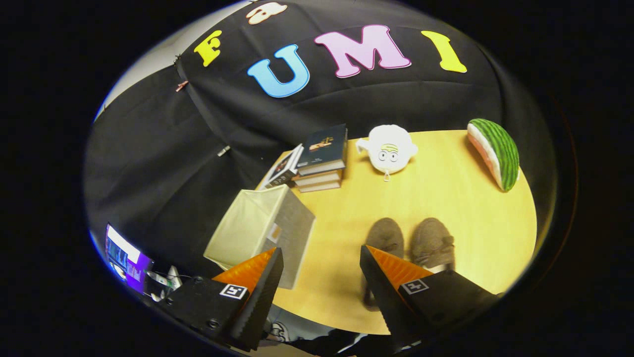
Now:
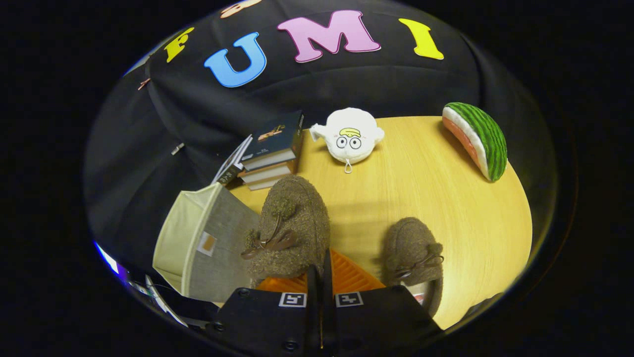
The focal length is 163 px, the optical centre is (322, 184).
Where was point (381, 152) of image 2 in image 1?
[414, 164]
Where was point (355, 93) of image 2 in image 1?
[391, 106]
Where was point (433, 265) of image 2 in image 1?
[446, 252]
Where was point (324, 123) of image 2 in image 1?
[365, 136]
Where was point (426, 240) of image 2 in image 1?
[442, 234]
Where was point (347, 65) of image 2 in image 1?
[383, 81]
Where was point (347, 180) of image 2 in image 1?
[386, 187]
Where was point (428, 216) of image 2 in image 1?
[450, 219]
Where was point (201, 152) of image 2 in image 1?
[246, 156]
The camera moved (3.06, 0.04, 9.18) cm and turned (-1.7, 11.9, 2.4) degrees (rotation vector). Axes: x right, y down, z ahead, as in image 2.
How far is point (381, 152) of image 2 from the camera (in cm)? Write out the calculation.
Match in image 1: (414, 164)
Lens distortion: too large to triangulate
Depth ≈ 42.8 cm
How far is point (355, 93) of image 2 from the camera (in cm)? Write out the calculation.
Match in image 1: (391, 106)
Lens distortion: too large to triangulate
Depth ≈ 57.8 cm
